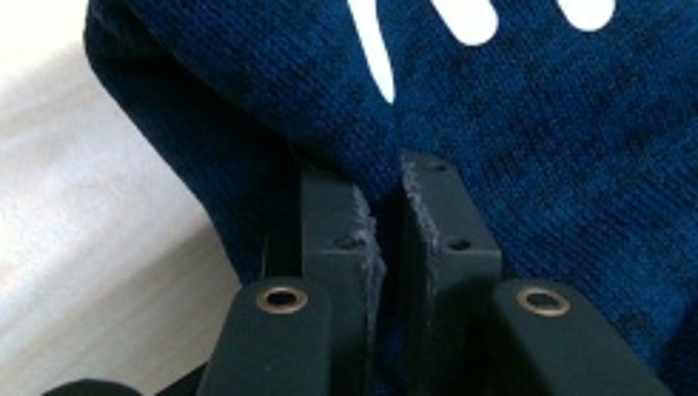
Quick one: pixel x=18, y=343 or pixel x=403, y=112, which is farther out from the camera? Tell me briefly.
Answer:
The more distant is pixel x=18, y=343.
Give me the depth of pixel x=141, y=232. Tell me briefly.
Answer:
The depth is 0.163 m.
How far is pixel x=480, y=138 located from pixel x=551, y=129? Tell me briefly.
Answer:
About 0.016 m.
